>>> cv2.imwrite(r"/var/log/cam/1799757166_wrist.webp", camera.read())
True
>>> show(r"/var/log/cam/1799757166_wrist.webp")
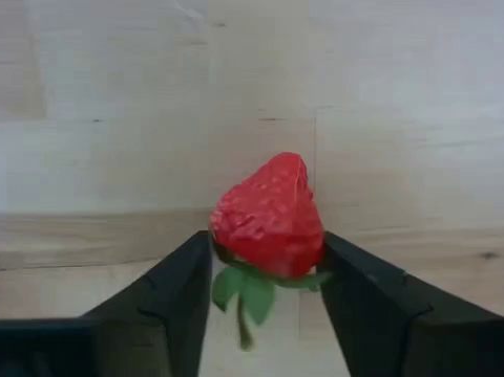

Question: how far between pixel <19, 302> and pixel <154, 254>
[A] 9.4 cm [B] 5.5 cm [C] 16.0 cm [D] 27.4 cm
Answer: B

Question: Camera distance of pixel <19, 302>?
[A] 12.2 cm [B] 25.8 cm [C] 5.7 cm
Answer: A

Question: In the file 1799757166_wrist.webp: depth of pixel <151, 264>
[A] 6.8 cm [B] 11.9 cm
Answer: B

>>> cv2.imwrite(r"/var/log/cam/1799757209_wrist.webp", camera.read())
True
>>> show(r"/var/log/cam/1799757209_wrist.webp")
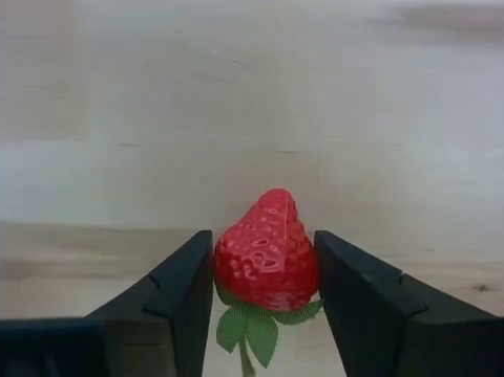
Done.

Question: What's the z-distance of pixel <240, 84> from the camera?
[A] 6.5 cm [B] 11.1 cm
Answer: B

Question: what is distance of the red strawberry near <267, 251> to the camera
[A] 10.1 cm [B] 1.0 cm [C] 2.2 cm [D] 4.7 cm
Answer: A

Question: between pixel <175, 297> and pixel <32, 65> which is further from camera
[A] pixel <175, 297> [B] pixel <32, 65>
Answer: B

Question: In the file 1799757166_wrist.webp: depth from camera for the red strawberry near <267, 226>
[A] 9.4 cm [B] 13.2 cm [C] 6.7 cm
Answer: A

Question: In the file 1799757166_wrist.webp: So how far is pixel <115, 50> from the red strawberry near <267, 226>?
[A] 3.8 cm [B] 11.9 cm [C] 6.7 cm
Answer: C

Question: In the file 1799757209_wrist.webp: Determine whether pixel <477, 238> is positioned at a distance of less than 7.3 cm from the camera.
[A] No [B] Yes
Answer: A

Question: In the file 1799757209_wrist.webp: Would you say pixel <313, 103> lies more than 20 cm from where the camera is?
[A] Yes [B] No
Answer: B

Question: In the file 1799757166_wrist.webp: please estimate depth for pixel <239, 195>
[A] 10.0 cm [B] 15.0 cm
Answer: A

